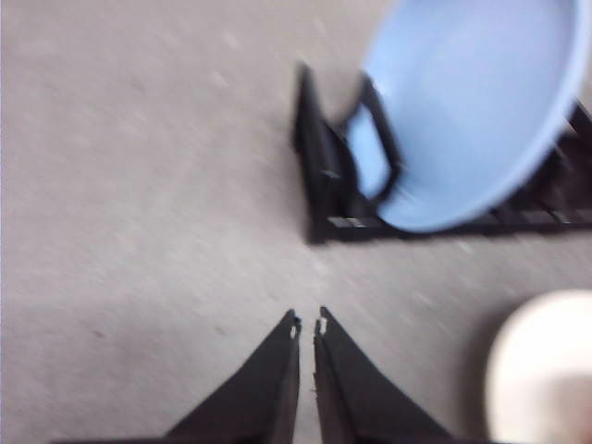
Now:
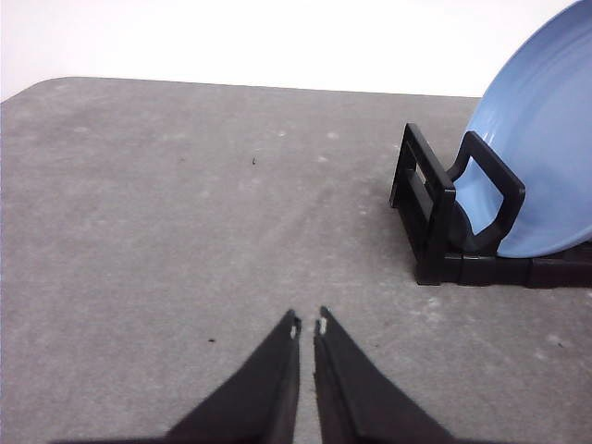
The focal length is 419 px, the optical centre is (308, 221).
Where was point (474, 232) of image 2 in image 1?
[362, 188]
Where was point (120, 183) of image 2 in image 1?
out of view
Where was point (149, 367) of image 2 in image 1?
[36, 372]
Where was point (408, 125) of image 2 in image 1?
[305, 69]
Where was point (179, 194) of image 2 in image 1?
[50, 141]
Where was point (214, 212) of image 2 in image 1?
[93, 166]
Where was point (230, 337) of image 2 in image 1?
[119, 329]
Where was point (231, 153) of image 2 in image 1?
[110, 72]
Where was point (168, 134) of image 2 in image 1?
[29, 42]
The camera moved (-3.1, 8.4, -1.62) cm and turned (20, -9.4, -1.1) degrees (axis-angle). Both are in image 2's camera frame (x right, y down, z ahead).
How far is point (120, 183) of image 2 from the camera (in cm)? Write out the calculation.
Match in image 1: out of view, so can't triangulate
Estimated depth ~ 40.5 cm
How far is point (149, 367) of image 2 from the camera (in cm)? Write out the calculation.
Match in image 1: (36, 372)
Lens distortion: small
With the camera's turn undone = (36, 372) rotated by (-20, 9.4, 1.1) degrees = (78, 537)
Shift in y = 537 - 367 = 170 px
Pixels from centre = 537 - 221 = 316 px
Depth = (focal length * move down - pixels from centre * move ahead) / shift = (419 * 8.4 - 316 * (-1.62)) / 170 = (3519.6 - (-511.92)) / 170 = 4031.52 / 170 = 23.7 cm
